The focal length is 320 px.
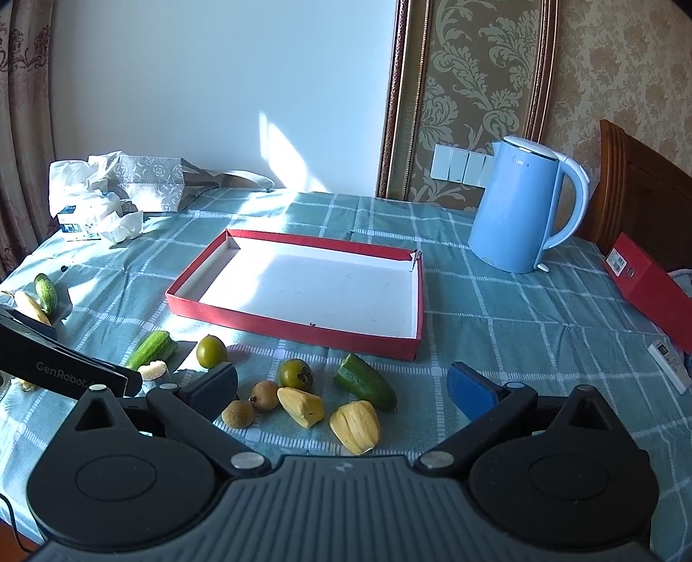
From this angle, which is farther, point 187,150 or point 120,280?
point 187,150

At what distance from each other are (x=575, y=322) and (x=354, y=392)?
1.285 ft

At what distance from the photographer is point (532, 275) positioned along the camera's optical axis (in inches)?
21.18

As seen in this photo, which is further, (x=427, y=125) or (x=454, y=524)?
(x=427, y=125)

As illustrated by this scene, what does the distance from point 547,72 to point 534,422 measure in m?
0.890

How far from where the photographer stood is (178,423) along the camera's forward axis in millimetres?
66

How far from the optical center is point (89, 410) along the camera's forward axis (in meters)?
0.062

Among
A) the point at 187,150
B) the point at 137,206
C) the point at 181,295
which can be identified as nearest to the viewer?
the point at 181,295

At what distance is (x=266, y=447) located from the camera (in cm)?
26.3

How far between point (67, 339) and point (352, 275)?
0.431 metres

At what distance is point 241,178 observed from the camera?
0.790 m

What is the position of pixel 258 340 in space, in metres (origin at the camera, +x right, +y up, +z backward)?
(-0.100, -0.062, -0.370)

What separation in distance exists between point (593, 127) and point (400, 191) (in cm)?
64.9

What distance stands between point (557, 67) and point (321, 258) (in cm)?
82.1

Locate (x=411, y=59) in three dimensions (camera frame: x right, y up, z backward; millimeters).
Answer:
(158, 524, -593)

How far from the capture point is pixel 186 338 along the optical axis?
35.6 centimetres

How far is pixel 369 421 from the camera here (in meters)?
0.258

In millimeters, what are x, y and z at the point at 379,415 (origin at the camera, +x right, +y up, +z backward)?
(36, -126, -302)

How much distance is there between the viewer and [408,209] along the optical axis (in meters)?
0.719

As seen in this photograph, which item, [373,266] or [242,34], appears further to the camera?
[242,34]

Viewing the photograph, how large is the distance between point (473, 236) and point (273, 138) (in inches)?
23.44

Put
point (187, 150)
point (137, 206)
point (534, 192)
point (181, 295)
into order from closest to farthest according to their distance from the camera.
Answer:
point (181, 295) < point (534, 192) < point (137, 206) < point (187, 150)

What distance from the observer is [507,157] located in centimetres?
47.2
